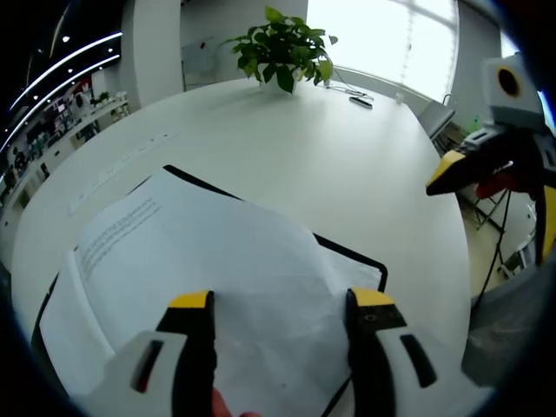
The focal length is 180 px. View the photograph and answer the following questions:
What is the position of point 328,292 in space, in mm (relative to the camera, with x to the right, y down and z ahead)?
(35, 60, 118)

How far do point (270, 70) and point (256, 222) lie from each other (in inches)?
22.05

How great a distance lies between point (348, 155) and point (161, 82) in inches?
109.19

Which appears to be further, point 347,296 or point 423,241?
point 423,241

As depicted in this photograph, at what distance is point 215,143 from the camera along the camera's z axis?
11.37 inches

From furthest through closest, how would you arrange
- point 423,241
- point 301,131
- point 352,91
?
1. point 352,91
2. point 301,131
3. point 423,241

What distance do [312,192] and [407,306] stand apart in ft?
0.534

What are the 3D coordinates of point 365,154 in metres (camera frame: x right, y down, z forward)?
(0.154, -0.098, 0.296)

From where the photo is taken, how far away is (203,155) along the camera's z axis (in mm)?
262

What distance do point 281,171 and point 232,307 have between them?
0.177 m

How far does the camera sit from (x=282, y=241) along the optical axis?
152 millimetres

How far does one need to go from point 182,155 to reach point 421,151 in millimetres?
550

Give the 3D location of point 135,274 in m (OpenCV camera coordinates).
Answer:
(-0.127, 0.058, 0.116)

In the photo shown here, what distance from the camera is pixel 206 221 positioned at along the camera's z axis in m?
0.166

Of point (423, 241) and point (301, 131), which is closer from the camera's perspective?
point (423, 241)

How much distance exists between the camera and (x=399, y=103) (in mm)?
1007

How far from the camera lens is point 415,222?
0.188 meters

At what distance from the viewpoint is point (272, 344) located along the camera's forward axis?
9.4 cm

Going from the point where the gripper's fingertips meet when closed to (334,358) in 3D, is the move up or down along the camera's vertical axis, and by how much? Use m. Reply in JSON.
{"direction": "down", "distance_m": 0.038}

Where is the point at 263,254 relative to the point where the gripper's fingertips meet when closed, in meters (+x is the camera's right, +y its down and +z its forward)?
(-0.017, -0.022, 0.027)

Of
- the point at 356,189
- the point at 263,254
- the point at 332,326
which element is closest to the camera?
the point at 332,326

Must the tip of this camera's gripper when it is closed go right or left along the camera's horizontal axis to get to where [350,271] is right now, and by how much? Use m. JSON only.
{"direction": "right", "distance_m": 0.053}

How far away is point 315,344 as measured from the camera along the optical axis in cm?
9.2

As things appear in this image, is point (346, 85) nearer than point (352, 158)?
No

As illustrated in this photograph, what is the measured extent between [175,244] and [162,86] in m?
2.805

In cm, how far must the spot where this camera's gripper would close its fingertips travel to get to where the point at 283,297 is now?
0.3

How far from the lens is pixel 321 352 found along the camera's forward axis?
0.088 metres
